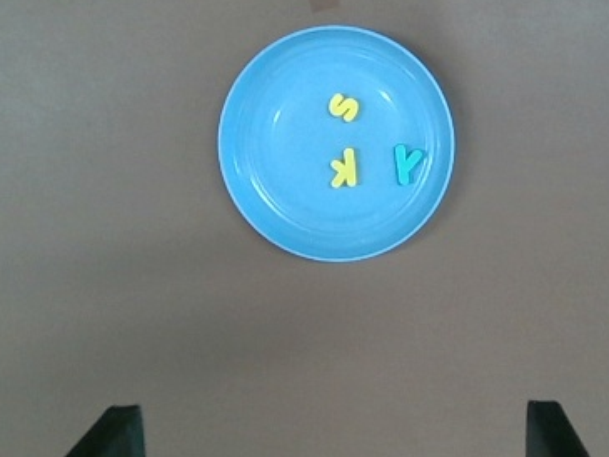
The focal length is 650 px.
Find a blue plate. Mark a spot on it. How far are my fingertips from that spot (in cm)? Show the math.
Where the fingertips would meet: at (338, 415), depth ≈ 16.4 cm
Blue plate: at (327, 92), depth ≈ 55.4 cm
Ahead = object depth - fingertip depth = 55.4 - 16.4 = 39.0 cm
Right of the fingertips ≈ -3.3 cm
Down from the fingertips ≈ -12.9 cm
Distance = √(ahead² + right² + down²) = √(39.0² + (-3.3)² + (-12.9)²) = 41.2 cm
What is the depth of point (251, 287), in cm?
58.1
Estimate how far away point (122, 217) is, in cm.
57.8
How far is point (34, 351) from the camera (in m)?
0.59
